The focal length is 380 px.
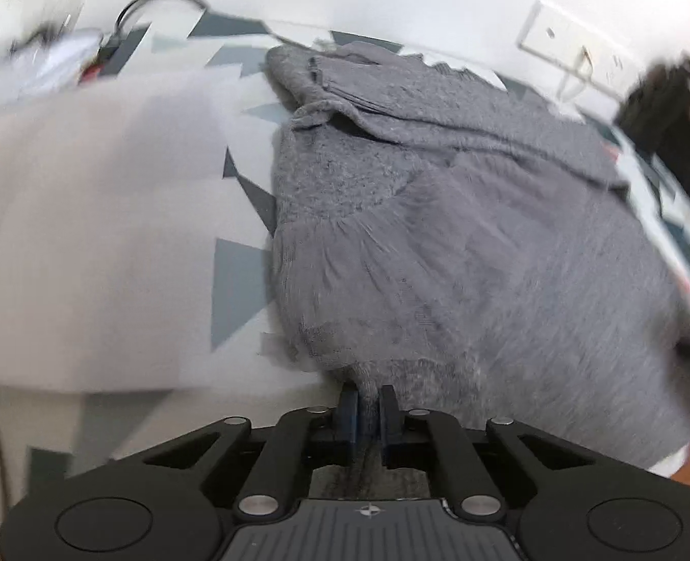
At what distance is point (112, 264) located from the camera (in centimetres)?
18.1

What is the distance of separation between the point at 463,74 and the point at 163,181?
1.310 ft

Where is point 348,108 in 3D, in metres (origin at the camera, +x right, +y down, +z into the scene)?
(0.001, -0.129, 0.264)

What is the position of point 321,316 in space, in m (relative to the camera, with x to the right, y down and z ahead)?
(-0.011, 0.017, 0.179)

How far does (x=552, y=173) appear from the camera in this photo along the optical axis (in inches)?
12.66

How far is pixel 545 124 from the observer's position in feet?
1.242

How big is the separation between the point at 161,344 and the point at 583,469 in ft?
0.562

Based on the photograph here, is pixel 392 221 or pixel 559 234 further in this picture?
pixel 559 234

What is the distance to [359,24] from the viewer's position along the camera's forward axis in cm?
46.4

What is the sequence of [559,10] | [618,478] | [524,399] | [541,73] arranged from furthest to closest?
[541,73], [559,10], [524,399], [618,478]

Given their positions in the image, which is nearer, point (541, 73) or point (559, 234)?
point (559, 234)

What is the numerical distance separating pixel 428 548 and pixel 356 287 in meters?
0.153

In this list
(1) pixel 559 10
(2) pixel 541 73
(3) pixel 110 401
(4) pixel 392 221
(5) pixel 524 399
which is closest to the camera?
(3) pixel 110 401

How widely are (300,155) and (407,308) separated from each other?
0.446 feet

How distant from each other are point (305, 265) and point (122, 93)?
0.277 metres

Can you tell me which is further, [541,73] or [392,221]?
[541,73]

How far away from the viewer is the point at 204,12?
0.407 m

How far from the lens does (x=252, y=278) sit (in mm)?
195

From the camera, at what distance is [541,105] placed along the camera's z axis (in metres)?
0.421

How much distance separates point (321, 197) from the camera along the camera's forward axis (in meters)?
0.232

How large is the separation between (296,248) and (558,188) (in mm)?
264

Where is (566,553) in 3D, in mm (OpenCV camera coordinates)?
(33, 41, 39)

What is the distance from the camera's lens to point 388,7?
1.457 feet
